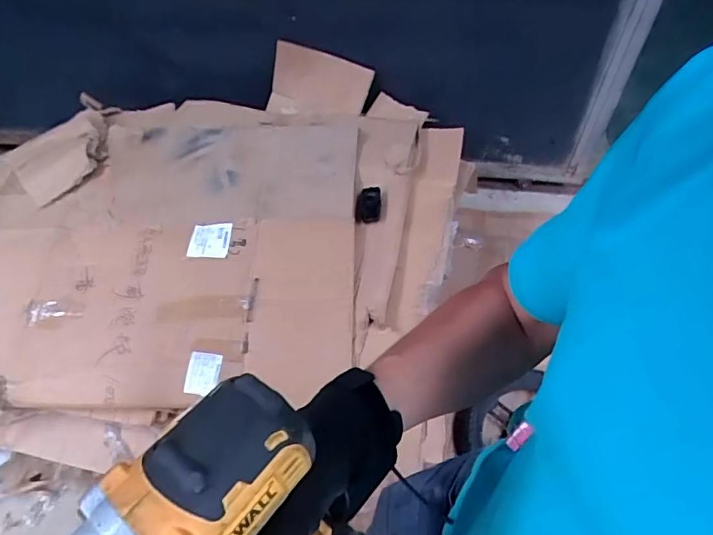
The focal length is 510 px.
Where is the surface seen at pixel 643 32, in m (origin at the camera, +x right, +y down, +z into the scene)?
(0.793, -0.650, 1.401)

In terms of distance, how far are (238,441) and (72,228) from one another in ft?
4.37

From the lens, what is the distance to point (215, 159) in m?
1.45

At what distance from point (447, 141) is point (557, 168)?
564 millimetres

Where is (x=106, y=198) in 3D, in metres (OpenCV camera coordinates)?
(-0.684, -0.188, 1.379)

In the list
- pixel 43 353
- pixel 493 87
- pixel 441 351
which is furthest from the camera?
pixel 493 87

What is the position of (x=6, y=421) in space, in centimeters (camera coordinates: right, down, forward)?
(-81.2, 35.8, 116.9)

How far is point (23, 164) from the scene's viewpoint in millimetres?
1478

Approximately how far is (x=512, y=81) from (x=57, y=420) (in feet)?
4.98

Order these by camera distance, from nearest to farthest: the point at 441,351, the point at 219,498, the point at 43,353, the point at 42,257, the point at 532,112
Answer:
the point at 219,498 → the point at 441,351 → the point at 43,353 → the point at 42,257 → the point at 532,112

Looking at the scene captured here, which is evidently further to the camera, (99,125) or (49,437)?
(99,125)

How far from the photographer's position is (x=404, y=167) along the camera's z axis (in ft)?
4.62

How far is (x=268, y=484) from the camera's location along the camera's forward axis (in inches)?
8.52

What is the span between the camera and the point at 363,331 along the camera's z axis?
3.700 ft

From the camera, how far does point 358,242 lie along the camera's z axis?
4.168ft

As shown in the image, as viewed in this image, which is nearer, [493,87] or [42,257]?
[42,257]

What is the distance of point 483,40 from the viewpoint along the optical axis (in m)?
1.31

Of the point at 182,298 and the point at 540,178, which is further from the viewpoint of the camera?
the point at 540,178

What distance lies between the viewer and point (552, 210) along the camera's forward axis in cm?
181.4

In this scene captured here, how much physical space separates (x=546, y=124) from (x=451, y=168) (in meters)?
0.49

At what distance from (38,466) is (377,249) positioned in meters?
1.06

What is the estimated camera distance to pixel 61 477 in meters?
1.25

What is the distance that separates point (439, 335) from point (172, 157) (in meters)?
1.28
